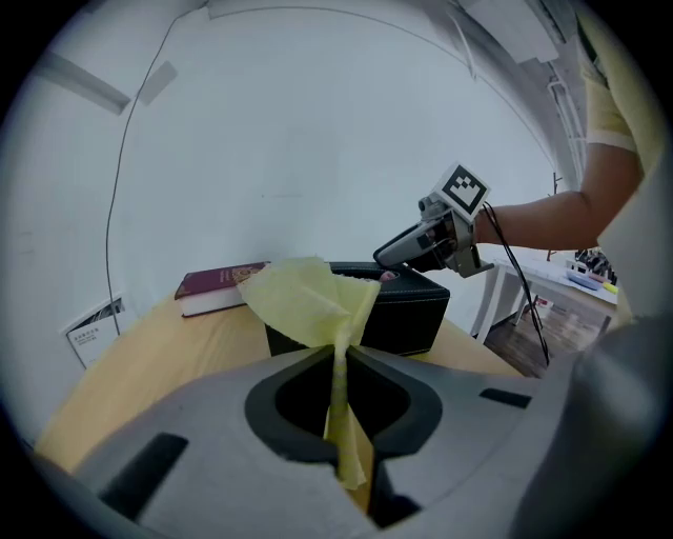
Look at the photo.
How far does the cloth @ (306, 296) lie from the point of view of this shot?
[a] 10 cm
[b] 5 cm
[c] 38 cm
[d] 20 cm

[a]

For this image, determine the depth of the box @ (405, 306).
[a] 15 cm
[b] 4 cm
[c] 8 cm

[a]

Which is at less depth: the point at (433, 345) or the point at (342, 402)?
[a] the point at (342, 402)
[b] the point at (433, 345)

[a]

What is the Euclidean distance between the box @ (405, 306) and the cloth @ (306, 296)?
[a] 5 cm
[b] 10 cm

[b]

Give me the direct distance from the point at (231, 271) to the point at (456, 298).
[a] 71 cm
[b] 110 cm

[b]

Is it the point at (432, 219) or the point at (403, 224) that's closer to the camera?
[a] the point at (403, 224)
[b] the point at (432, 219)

[b]

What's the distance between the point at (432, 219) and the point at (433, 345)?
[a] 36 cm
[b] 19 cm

[b]

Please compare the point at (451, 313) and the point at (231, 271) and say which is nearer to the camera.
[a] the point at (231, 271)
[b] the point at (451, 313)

[a]

